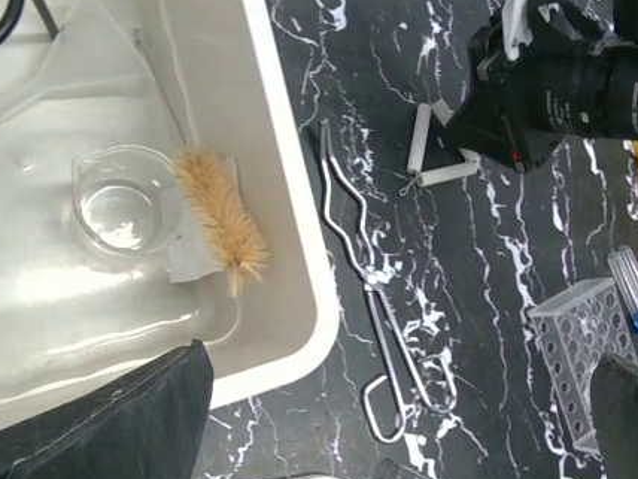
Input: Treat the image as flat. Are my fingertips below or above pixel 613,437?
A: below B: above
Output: B
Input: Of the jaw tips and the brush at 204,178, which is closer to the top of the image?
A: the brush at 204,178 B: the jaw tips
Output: A
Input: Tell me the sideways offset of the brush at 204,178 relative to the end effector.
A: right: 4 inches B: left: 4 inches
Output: B
